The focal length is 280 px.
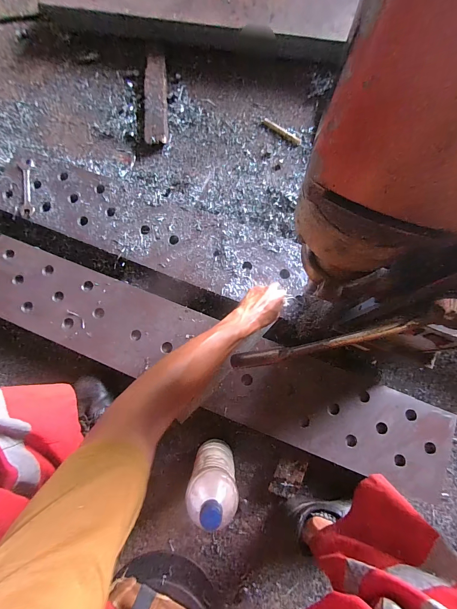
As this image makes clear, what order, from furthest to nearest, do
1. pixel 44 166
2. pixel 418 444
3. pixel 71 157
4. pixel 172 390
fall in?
pixel 71 157 → pixel 44 166 → pixel 418 444 → pixel 172 390

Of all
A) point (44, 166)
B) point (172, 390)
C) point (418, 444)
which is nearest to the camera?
point (172, 390)

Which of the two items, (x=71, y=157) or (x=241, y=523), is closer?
(x=241, y=523)

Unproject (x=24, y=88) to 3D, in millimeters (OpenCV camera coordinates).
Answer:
(-658, -695, 946)

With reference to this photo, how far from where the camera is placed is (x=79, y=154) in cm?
88.1

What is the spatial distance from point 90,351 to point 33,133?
0.73 m

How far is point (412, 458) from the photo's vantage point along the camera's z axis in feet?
1.96

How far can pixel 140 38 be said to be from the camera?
3.007 feet

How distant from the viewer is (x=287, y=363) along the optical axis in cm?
65.5

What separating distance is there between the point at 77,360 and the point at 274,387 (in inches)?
19.94

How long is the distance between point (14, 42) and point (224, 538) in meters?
1.60

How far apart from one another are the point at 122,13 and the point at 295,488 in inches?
55.44

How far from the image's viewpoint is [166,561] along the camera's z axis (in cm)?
61.9

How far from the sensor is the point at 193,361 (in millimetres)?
385

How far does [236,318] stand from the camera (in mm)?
496

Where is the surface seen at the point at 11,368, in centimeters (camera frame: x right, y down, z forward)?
(-57.6, 17.3, 75.4)

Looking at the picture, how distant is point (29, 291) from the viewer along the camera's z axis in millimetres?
694

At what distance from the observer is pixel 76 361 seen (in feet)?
2.41

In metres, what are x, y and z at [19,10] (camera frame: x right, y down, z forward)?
(-0.703, -0.990, 0.995)

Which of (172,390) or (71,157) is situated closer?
(172,390)

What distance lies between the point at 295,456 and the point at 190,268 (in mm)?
506

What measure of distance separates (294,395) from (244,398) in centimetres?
11.6

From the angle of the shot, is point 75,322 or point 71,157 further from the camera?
point 71,157
